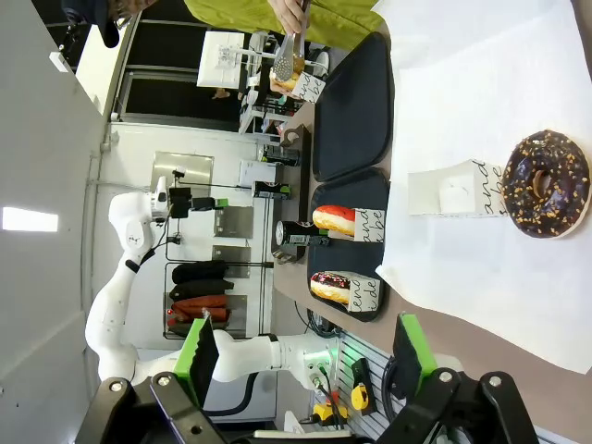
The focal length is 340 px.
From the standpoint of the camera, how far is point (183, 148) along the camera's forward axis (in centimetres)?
304.3

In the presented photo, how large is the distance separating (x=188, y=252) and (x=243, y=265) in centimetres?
53.4

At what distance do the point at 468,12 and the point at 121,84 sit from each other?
3451 millimetres

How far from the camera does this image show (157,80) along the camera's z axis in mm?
2978

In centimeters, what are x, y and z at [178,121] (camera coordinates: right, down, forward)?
(-108.4, -107.4, 303.2)

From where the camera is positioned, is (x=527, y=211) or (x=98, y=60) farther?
(x=98, y=60)

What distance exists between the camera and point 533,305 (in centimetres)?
23.9

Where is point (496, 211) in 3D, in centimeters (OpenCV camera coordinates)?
(19.2, -2.0, 27.5)

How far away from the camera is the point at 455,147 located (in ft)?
1.132

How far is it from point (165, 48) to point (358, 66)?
322.3 cm

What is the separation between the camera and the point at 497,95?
0.912ft

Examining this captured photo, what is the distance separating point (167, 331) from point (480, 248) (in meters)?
3.097

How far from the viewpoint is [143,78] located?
9.645 ft

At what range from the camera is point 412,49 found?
0.406m

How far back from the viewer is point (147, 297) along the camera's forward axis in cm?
294.8

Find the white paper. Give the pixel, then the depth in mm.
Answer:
(482, 74), 293 mm

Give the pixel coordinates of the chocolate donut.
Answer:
(545, 183)

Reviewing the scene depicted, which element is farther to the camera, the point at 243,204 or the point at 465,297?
the point at 243,204

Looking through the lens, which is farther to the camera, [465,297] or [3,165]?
[3,165]
